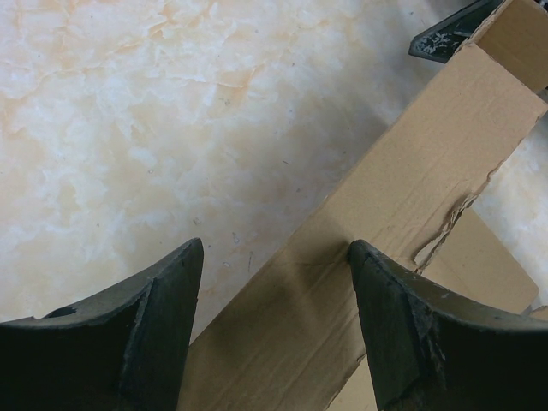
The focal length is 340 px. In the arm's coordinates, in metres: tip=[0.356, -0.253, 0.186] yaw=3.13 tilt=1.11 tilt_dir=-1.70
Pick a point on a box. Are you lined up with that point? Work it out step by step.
Box: at (282, 348)
Going straight down, the gripper lands at: (280, 249)
Offset right in the picture ≈ 0.000 m
Offset up in the picture ≈ -0.042 m
Picture right, in the arm's axes = (cos(yaw), sin(yaw)) = (cos(3.13), sin(3.13)) = (-1.000, 0.012)
Picture up, in the arm's axes = (-sin(yaw), cos(yaw)) = (-0.012, -1.000)
Move = offset right × picture right + offset up × picture up = 0.000 × (-1.000, 0.012) + (-0.042) × (-0.012, -1.000) = (0.001, 0.042) m
Target = tip + move = (0.356, -0.253) + (0.001, 0.042) = (0.357, -0.211) m
Distance to move = √(0.001² + 0.042²) = 0.042 m
Lined up (within 0.02 m)? 0.042 ≥ 0.02, so no
